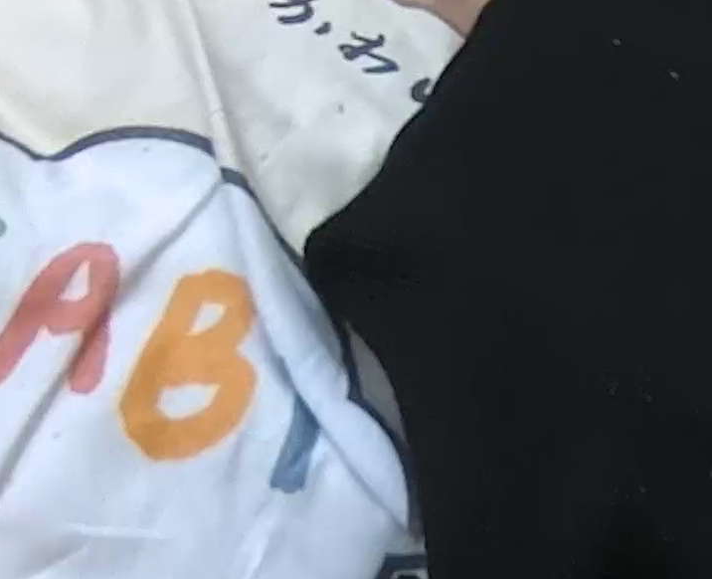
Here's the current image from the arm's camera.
Estimate depth: the surface at x=137, y=303. [cm]
I'd estimate 16.8 cm.

Distance of the surface at x=36, y=152 from the lens? [cm]
Its depth is about 18.5 cm.

Depth reading at the surface at x=610, y=310? [cm]
Somewhere near 17.4 cm.

Which is closer to the camera if you compare the surface at x=257, y=115 and the surface at x=133, y=487?
The surface at x=133, y=487 is closest.

Distance of the surface at x=624, y=241 from the lens? [cm]
Around 18.8 cm.

Say the depth of the surface at x=310, y=131. [cm]
21.0 cm, roughly.

Calculate the distance from the surface at x=624, y=241 to the surface at x=257, y=115. [cm]
Just about 10.9 cm.

